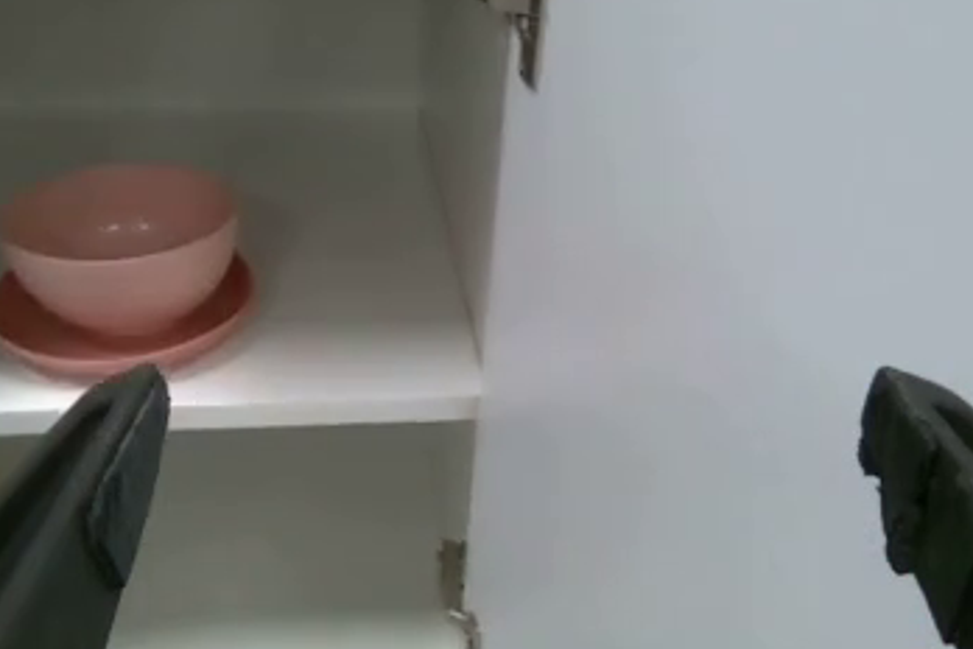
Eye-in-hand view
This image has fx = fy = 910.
<question>If the pink plate at (54, 345) slid sideways at a constant speed, which way, left or right, would get it out of the photo sooner?</question>
<answer>left</answer>
<question>Pulling the pink plate at (54, 345) to centre it in the picture: is the leading edge its left or right side?</question>
<answer>right</answer>
